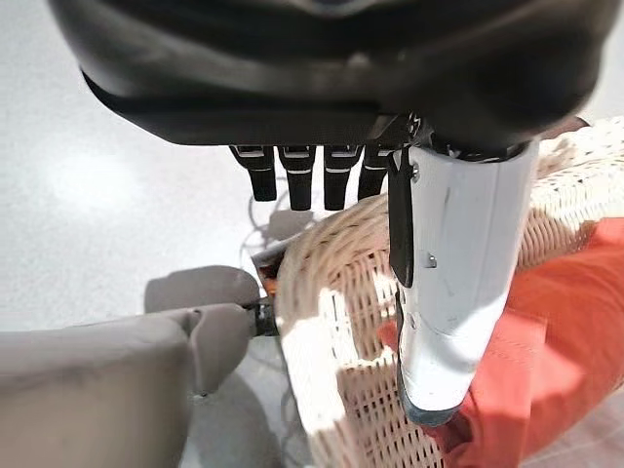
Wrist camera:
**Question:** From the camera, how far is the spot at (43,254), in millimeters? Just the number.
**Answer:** 454

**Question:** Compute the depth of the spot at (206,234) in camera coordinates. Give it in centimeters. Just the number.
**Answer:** 49.8

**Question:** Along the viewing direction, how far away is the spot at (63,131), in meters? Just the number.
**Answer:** 0.472

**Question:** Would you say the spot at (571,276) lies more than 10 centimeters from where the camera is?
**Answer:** Yes

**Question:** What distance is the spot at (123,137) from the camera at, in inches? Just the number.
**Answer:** 19.1

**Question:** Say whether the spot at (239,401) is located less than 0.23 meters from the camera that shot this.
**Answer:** No

